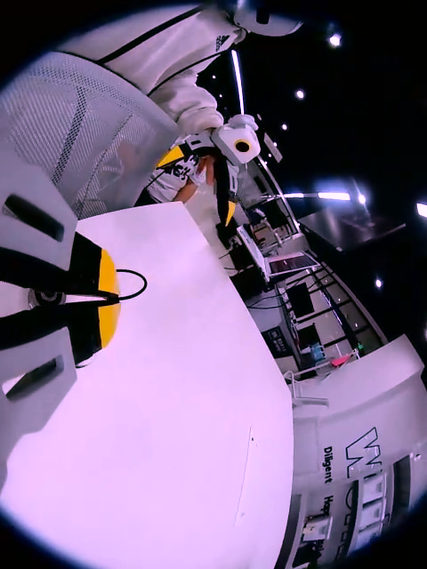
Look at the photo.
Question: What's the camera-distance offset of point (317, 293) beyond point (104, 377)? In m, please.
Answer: 4.29 metres

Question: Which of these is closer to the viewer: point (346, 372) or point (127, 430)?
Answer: point (127, 430)

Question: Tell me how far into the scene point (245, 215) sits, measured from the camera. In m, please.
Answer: 3.65 metres

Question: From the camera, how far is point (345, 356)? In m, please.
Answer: 1.94 metres

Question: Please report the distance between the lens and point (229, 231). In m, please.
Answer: 3.89 metres

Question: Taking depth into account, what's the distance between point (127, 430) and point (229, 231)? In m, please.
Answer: 4.04 metres

